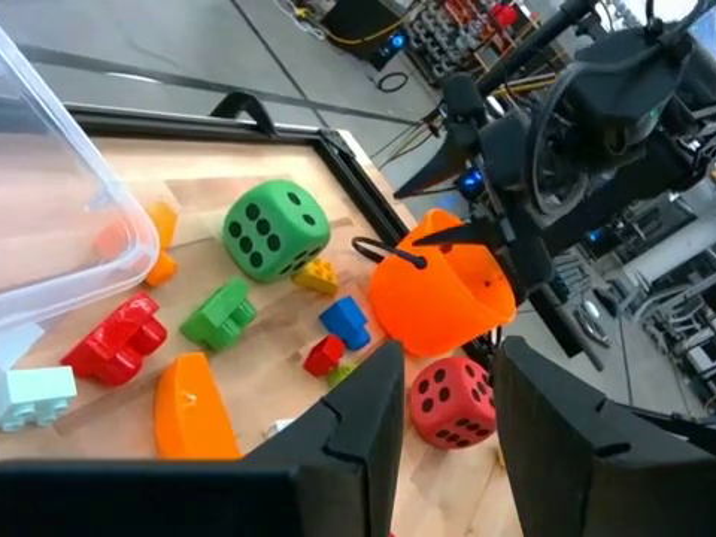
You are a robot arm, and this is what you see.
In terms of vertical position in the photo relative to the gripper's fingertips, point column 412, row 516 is further down.
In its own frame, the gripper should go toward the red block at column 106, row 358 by 201 millimetres left and 101 millimetres down.
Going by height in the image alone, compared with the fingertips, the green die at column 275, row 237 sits higher.
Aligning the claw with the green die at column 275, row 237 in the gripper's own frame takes 139 millimetres left and 75 millimetres down.
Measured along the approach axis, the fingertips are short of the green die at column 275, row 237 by 363 millimetres.
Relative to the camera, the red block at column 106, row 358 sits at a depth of 307 millimetres.
